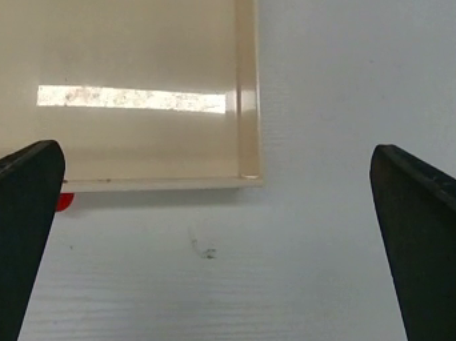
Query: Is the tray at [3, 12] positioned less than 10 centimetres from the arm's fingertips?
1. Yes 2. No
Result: 2
